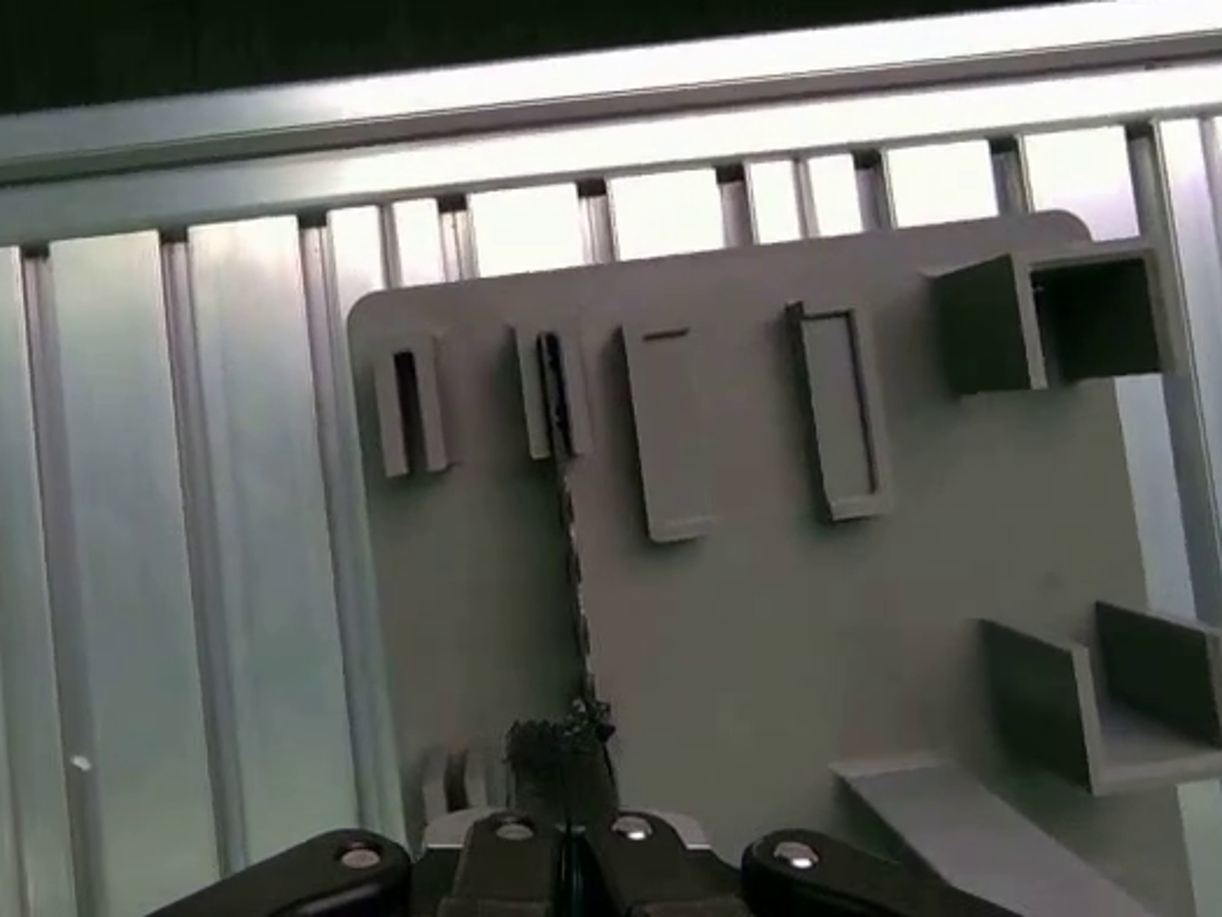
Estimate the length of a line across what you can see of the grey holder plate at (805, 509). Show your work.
True size ≈ 20.7 cm
Edge pixels: (382, 595), (1139, 563)
Size in pixels = √((1139 − 382)² + (595 − 563)²) = 758 px
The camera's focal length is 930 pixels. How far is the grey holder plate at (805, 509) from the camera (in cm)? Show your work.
Distance = focal length × true size ÷ size in pixels = 930 × 20.7 ÷ 758 = 25.4 cm
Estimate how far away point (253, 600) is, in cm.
25.4
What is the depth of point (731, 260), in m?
0.25
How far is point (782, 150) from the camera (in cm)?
26.2
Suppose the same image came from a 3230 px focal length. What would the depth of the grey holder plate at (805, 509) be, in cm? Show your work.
Distance = focal length × true size ÷ size in pixels = 3230 × 20.7 ÷ 758 = 88.2 cm
